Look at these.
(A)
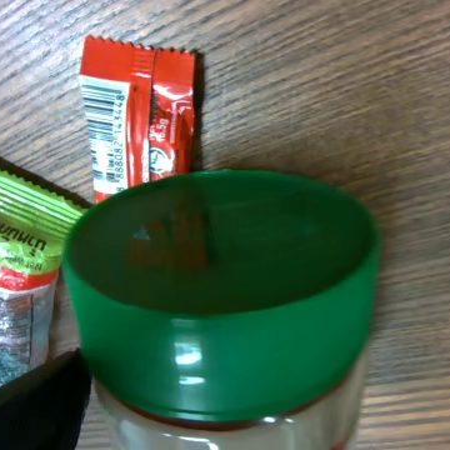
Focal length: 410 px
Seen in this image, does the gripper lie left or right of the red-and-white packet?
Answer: Right
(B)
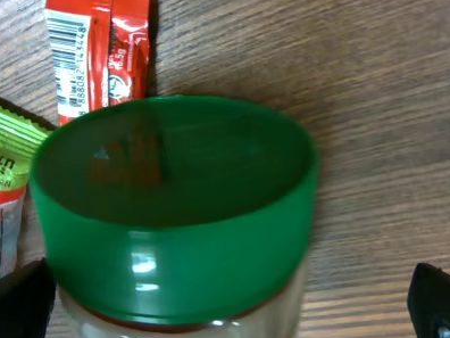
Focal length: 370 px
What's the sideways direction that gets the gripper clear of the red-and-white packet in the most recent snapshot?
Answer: Right
